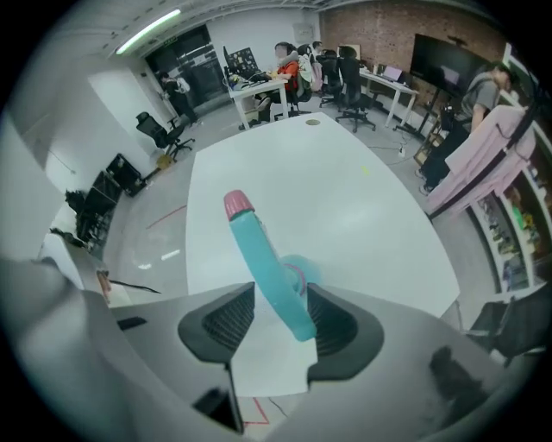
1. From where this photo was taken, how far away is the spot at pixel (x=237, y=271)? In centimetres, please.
25.0 cm
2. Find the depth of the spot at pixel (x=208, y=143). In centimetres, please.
209.4 cm
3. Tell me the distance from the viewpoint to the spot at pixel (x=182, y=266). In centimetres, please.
115.5 cm
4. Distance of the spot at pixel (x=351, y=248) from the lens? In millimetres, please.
233 mm
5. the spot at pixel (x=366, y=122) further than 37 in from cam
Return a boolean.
true
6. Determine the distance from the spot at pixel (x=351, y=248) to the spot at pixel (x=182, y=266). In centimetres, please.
154.7 cm
